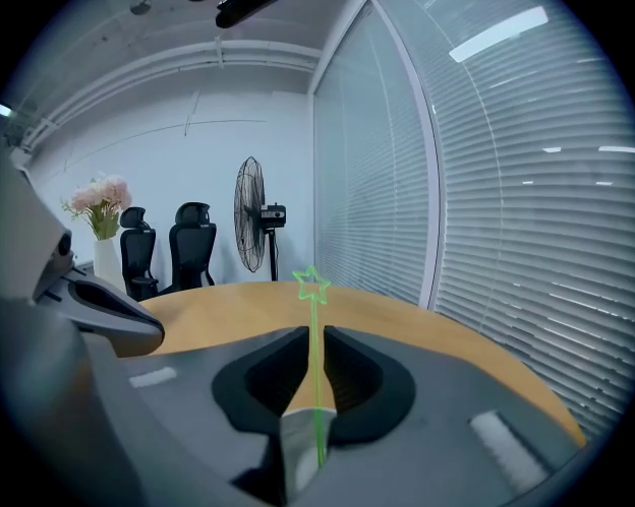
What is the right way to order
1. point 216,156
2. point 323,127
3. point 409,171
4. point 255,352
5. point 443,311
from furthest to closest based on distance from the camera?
point 216,156
point 323,127
point 409,171
point 443,311
point 255,352

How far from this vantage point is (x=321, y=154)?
119.8cm

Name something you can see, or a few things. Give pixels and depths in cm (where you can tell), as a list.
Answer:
- star stick (313, 288)
- standing fan (251, 213): 82.8 cm

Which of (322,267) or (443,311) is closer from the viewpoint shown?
(443,311)

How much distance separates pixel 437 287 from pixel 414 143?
1.562 ft

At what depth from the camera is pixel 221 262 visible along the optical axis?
4.999 ft

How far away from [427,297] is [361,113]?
90.5cm

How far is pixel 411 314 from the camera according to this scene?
0.358 metres

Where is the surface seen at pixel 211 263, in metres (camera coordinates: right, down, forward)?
(-1.166, 0.116, 1.491)

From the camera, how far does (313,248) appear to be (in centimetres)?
153.6

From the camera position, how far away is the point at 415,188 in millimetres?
438

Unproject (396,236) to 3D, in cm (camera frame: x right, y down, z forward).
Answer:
(30.1, -6.5, 54.7)

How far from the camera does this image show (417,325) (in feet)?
1.005

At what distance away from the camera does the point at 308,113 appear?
53.54 inches

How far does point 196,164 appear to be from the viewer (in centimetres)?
123.1

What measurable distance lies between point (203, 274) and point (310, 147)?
5.396ft

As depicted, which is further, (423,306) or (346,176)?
(346,176)

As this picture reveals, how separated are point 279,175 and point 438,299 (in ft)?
5.392
